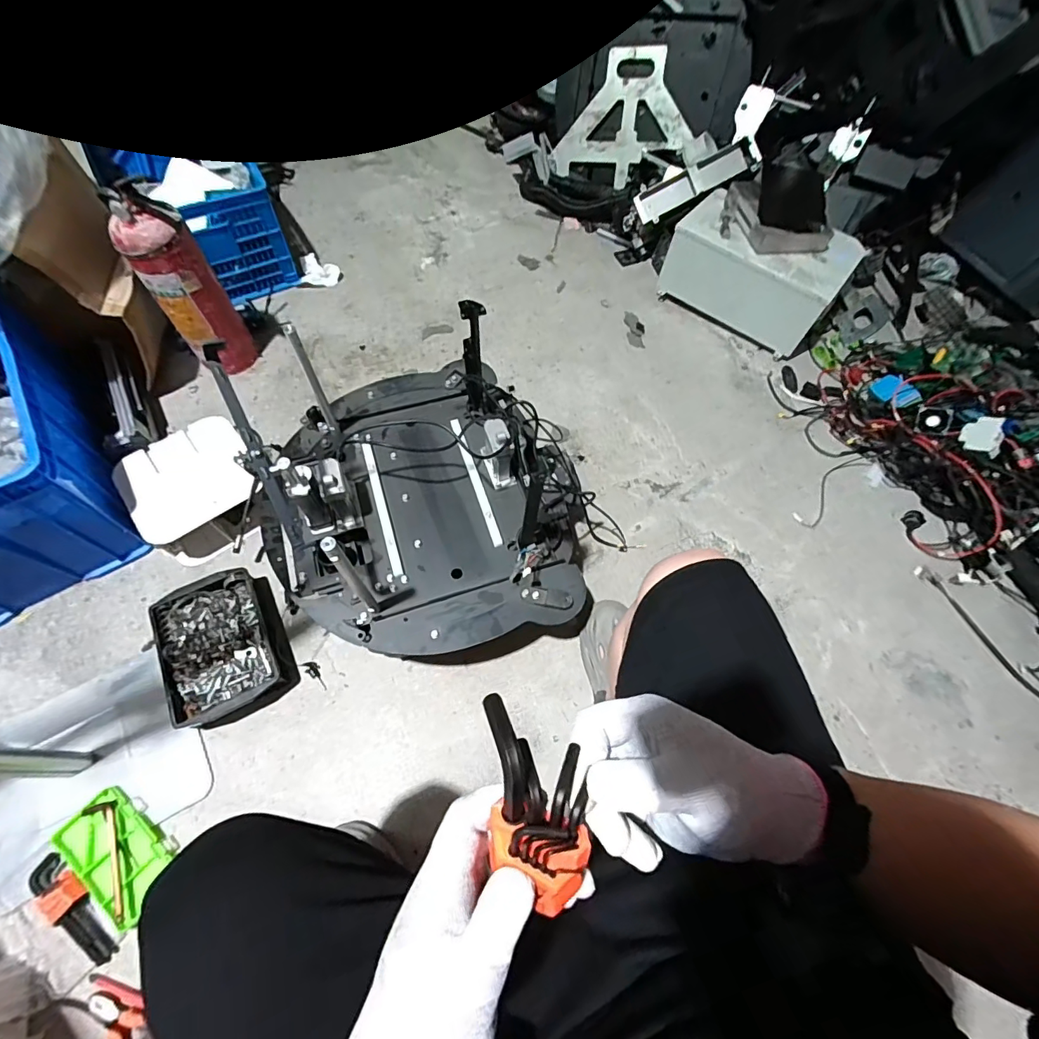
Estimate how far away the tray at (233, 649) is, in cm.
90.6
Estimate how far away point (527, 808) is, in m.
0.230
